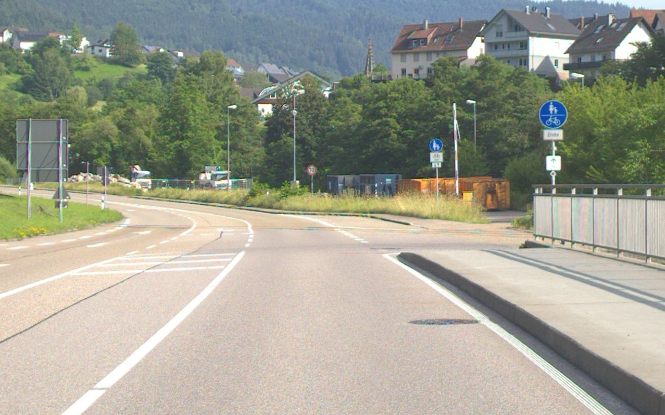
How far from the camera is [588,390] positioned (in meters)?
13.6

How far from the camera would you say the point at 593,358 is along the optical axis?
49.7 feet

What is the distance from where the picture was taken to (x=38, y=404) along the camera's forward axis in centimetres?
1284

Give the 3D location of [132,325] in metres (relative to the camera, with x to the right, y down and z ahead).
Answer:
(-2.10, 1.23, 20.06)

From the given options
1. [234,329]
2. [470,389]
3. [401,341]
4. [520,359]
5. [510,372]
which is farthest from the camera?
[234,329]

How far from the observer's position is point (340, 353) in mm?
16678

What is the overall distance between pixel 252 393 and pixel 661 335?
4.32m

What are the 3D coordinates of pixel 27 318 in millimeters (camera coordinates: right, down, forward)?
(-3303, 1204, 20686)

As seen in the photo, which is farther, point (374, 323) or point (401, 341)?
point (374, 323)

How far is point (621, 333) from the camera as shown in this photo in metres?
16.4

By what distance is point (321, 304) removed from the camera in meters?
23.4

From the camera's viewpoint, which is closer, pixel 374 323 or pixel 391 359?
pixel 391 359

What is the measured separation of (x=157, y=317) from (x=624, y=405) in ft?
30.1

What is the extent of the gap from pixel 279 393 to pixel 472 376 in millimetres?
1881

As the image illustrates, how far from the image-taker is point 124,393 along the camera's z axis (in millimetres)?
13515

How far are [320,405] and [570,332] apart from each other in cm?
462

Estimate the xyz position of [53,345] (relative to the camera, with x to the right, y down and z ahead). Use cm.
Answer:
(-257, 126, 1758)

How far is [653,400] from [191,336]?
6916 mm

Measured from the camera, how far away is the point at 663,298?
21.1m

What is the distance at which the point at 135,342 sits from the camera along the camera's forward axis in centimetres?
1785

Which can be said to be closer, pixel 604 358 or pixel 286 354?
pixel 604 358

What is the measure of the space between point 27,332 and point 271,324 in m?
2.66

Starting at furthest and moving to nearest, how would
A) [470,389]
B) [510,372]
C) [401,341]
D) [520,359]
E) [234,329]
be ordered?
1. [234,329]
2. [401,341]
3. [520,359]
4. [510,372]
5. [470,389]
